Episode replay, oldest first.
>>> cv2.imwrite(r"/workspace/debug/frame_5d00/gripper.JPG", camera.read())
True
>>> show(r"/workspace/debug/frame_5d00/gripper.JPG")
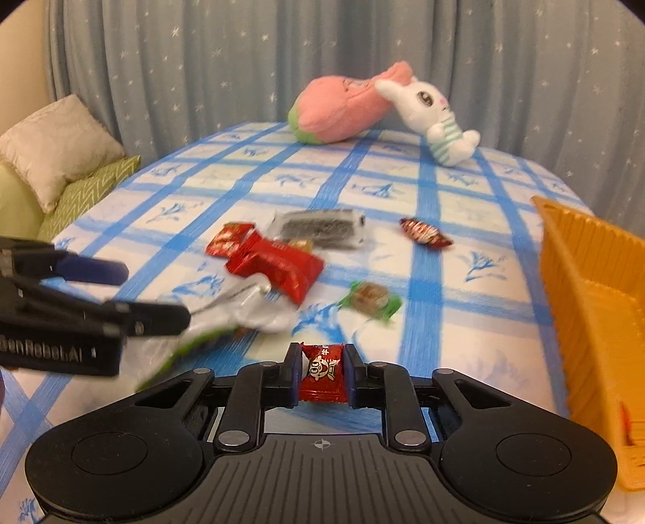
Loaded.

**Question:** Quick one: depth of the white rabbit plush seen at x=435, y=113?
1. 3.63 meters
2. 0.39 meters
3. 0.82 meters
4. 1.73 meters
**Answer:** 2

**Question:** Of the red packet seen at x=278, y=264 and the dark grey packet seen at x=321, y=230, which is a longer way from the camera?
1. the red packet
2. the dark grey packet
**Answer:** 2

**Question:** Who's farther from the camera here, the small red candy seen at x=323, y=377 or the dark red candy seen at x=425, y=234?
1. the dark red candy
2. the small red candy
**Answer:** 1

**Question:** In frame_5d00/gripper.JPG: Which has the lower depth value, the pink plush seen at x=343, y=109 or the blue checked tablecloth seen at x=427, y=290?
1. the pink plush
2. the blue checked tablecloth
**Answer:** 2

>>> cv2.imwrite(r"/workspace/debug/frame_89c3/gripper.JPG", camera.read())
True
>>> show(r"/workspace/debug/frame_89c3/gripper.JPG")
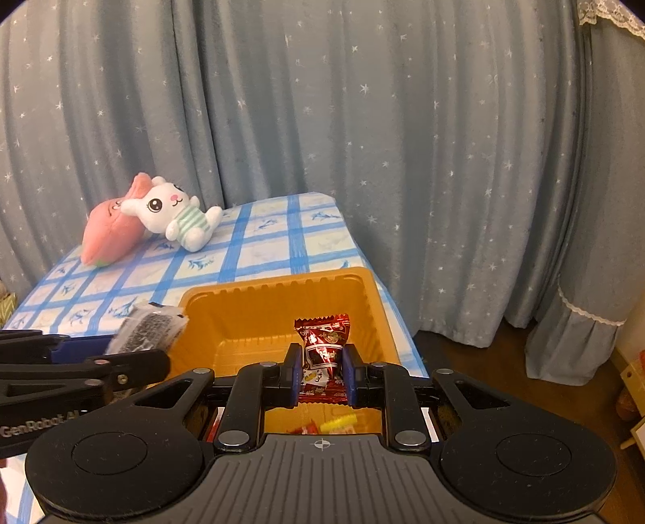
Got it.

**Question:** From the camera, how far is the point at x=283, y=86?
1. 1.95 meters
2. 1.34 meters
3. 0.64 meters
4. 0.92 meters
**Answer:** 3

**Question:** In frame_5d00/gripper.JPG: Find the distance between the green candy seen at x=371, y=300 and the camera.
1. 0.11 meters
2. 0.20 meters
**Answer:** 2

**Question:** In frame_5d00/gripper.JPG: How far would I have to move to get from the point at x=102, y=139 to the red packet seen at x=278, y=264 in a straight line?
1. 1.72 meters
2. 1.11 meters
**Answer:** 2

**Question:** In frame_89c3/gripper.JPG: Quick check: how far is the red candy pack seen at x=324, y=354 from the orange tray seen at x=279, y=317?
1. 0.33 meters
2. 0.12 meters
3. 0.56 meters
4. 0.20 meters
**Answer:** 4

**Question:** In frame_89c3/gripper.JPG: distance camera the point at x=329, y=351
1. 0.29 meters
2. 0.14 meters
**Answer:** 2

